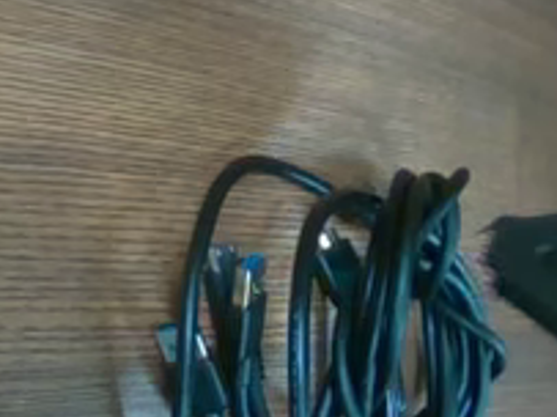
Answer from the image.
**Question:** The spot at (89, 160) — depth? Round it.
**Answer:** Roughly 0.25 m.

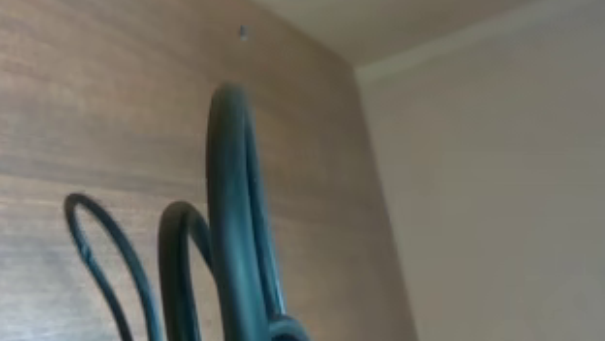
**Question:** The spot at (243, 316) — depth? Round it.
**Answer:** Roughly 0.09 m.

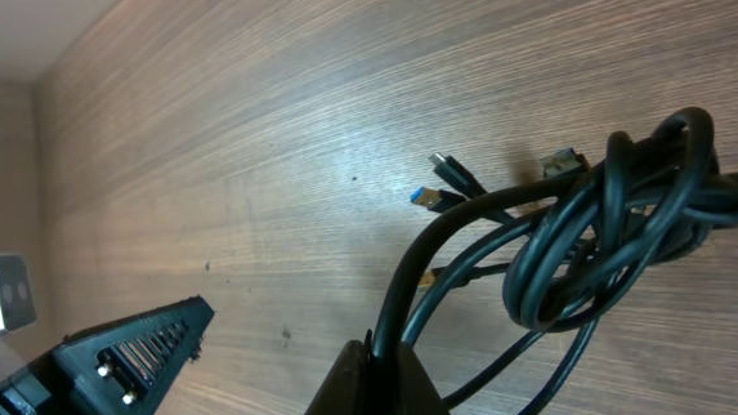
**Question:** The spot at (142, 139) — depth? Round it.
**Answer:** Roughly 0.56 m.

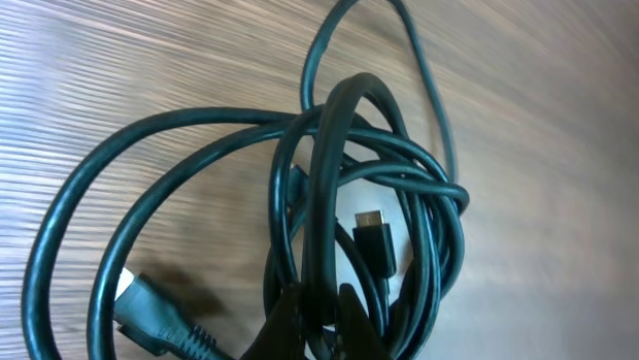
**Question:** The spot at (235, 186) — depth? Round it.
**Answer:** Roughly 0.16 m.

